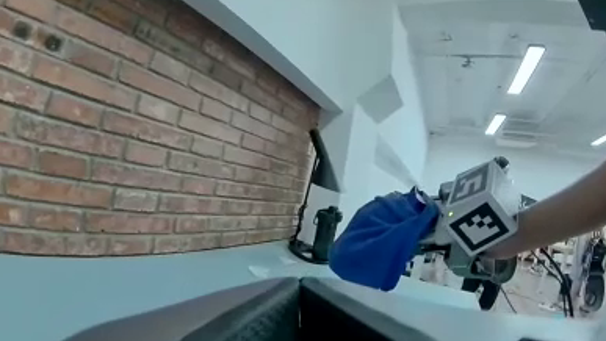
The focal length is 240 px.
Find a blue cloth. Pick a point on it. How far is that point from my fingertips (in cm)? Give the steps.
Where the fingertips would meet: pixel (314, 268), depth ≈ 11.0 cm
Blue cloth: pixel (371, 254), depth ≈ 29.3 cm
Forward = object depth - fingertip depth = 29.3 - 11.0 = 18.3 cm
Right of the fingertips ≈ 9.0 cm
Down from the fingertips ≈ 7.2 cm
Distance = sqrt(forward^2 + right^2 + down^2) = sqrt(18.3^2 + 9.0^2 + 7.2^2) = 21.6 cm
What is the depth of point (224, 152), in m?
0.742
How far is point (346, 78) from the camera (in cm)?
112.8
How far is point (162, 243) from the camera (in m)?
0.583
